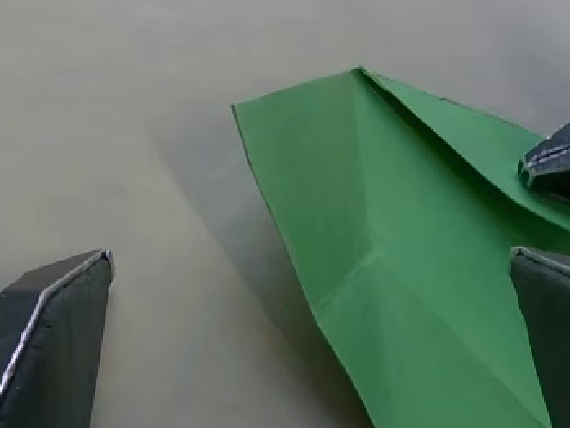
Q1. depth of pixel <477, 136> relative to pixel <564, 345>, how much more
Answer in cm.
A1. 8 centimetres.

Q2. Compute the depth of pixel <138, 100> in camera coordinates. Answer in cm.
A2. 13 centimetres.

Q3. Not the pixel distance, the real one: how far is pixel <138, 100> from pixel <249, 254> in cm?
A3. 4 centimetres.

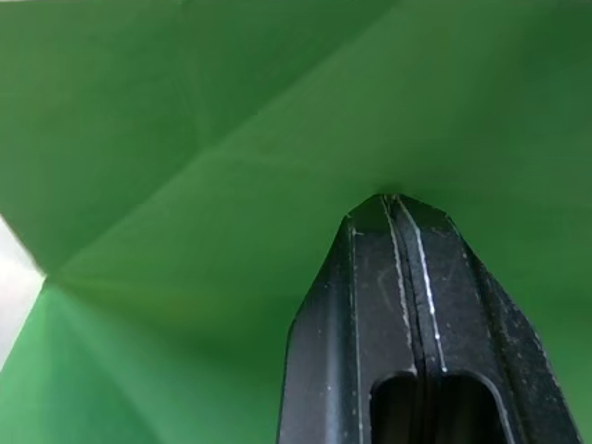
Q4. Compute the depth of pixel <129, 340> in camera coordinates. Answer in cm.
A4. 11 centimetres.

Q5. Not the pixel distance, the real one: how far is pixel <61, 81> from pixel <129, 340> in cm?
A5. 5 centimetres.

